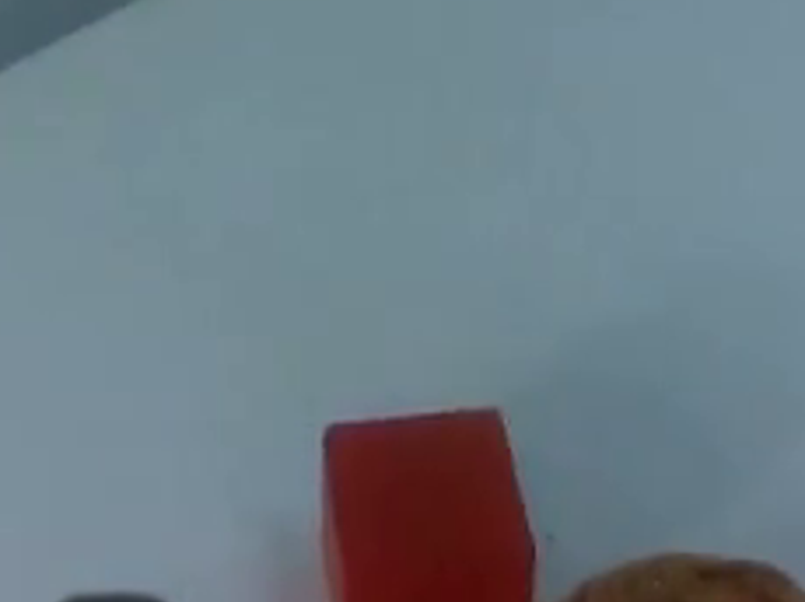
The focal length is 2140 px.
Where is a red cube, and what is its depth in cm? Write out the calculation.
Position in the image: (432, 547)
Opposite edges: (328, 556), (530, 534)
Apparent size = sqrt((530 - 328)^2 + (556 - 534)^2) = 203 px
Actual size ≈ 5.0 cm
Distance = focal length * actual size / apparent size = 2140 * 5.0 / 203 = 52.7 cm
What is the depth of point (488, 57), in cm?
77.0
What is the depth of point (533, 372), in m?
0.65
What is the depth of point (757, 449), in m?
0.62
